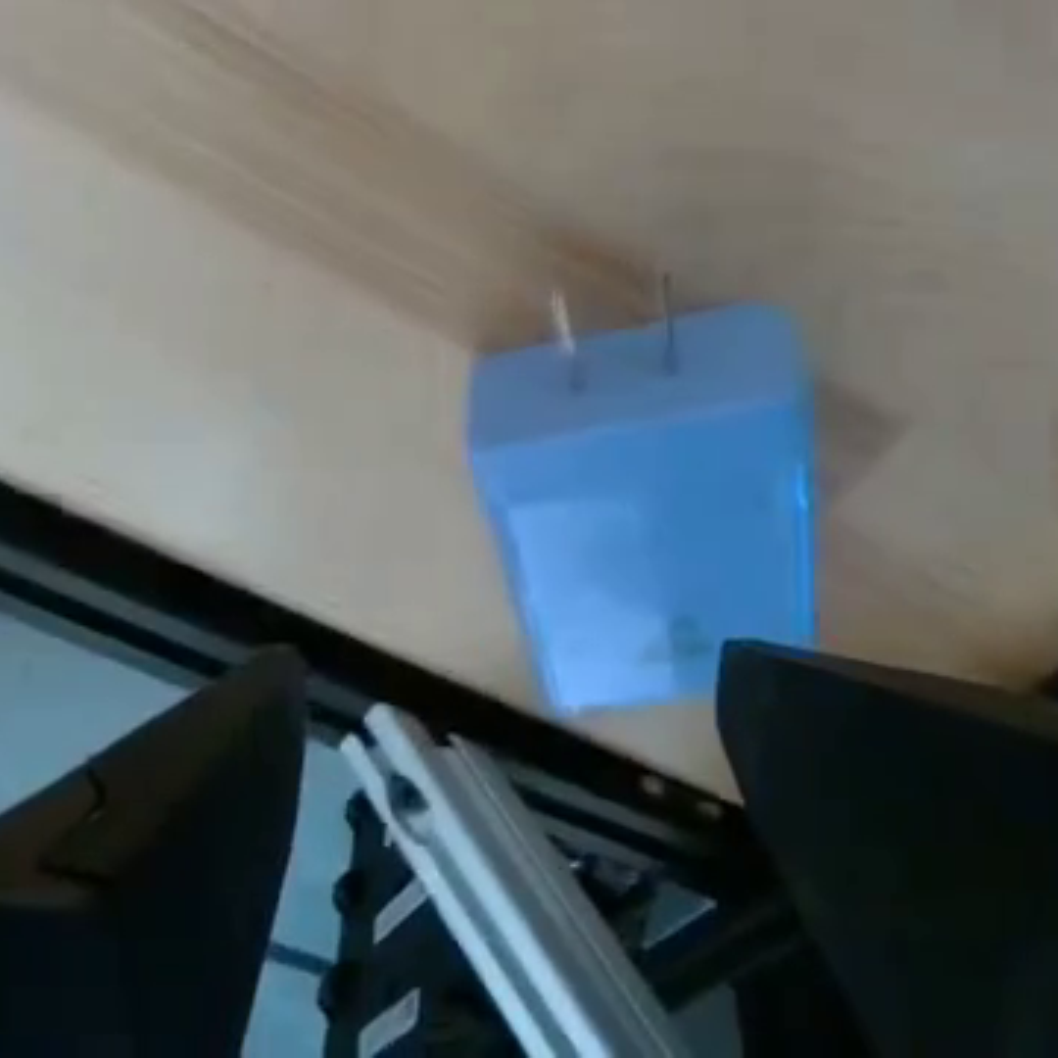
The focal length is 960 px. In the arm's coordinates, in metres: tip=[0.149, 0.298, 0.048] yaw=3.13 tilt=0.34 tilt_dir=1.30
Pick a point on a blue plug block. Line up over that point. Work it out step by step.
Blue plug block: pixel (650, 545)
Going straight down, the gripper lands at: (529, 518)
Offset right in the image ~ 0.017 m
Offset up in the image ~ -0.004 m
Image right, in the arm's axes = (cos(yaw), sin(yaw)) = (cos(3.13), sin(3.13)) = (-1.000, 0.012)
Image up, in the arm's axes = (-sin(yaw), cos(yaw)) = (-0.012, -1.000)
Move = offset right * image right + offset up * image up = 0.017 * (-1.000, 0.012) + (-0.004) * (-0.012, -1.000) = (-0.017, 0.004) m
Goal = tip + move = (0.149, 0.298) + (-0.017, 0.004) = (0.132, 0.302) m
Length of the move = sqrt((-0.017)**2 + 0.004**2) = 0.017 m
Already lined up (within 0.02 m)? 0.017 < 0.02, so yes
